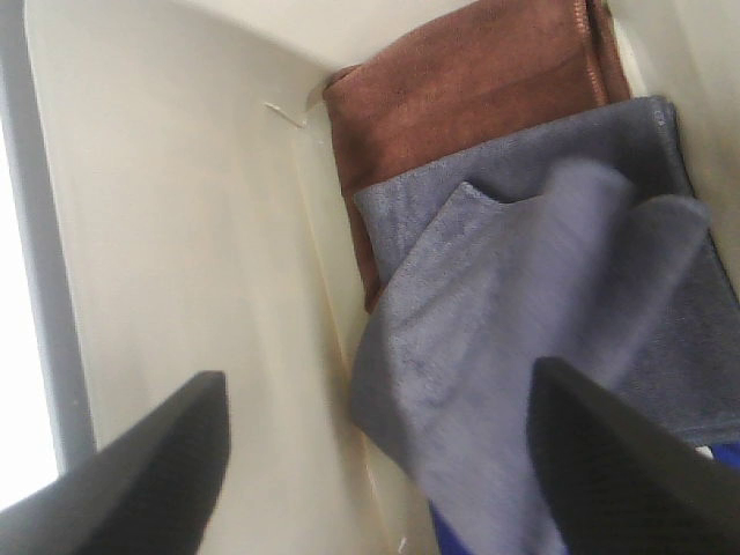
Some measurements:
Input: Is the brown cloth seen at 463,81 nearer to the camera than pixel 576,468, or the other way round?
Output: Pixel 576,468 is in front.
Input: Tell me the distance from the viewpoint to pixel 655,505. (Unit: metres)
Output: I'd say 0.073 m.
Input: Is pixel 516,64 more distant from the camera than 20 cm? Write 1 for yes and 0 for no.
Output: 1
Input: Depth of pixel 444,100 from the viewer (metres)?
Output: Its depth is about 0.340 m.
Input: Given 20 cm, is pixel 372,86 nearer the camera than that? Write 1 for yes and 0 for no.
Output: 0
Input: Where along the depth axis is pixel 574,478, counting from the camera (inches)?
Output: Somewhere near 3.9 in.
